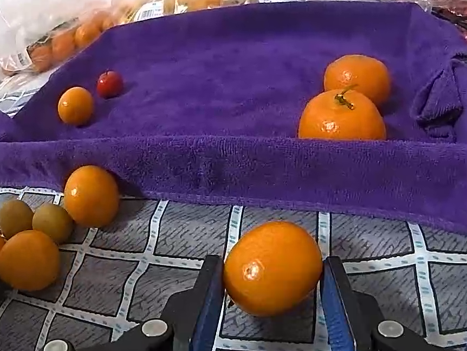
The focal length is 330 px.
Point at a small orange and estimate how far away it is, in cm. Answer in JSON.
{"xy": [336, 114], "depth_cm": 14.7}
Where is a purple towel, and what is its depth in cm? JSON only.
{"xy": [204, 121], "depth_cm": 21.4}
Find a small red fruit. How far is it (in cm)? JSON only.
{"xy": [110, 84], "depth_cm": 25.4}
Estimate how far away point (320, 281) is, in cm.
11.4
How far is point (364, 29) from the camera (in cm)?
26.7
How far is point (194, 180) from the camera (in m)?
0.160
